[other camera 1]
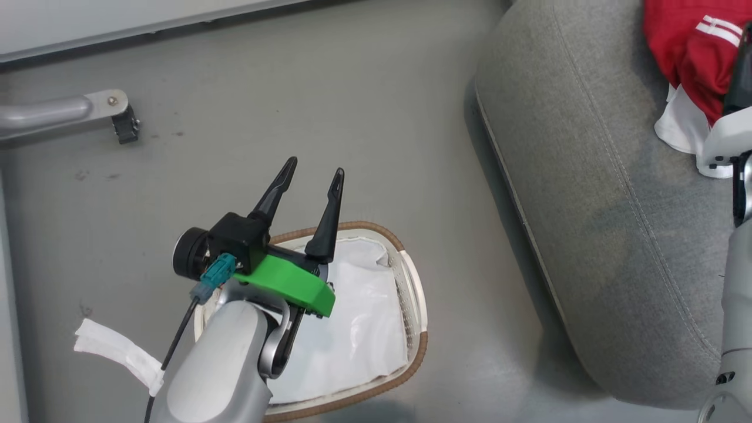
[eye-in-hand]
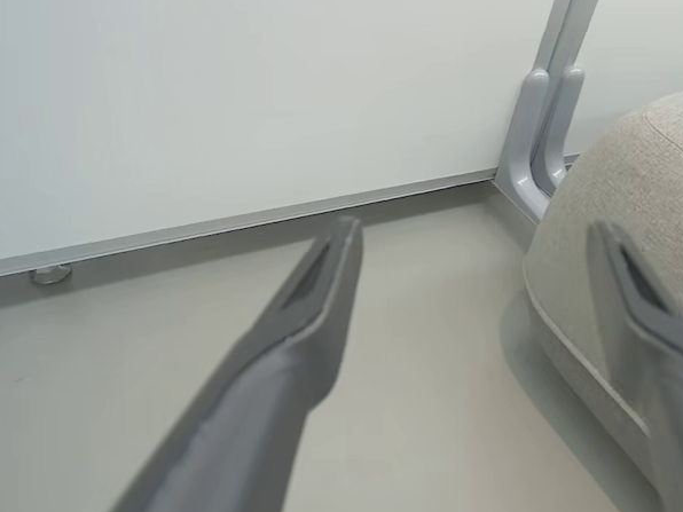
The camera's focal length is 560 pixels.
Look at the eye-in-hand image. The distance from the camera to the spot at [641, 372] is 7.3 centimeters.
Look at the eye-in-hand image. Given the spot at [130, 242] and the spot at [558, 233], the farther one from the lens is the spot at [130, 242].
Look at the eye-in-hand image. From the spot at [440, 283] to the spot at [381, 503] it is 28.2 centimeters.
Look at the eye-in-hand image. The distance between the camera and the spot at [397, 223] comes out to 78.1 centimeters.
